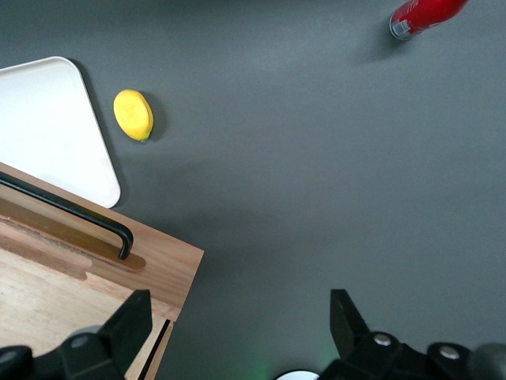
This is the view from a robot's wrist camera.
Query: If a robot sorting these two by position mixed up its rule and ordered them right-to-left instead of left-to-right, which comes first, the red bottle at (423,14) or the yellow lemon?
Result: the red bottle
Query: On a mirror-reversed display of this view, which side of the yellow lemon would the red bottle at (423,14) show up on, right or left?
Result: left
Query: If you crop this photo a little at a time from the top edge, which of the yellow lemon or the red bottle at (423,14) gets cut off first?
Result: the red bottle
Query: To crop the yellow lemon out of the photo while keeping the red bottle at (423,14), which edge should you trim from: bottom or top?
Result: bottom
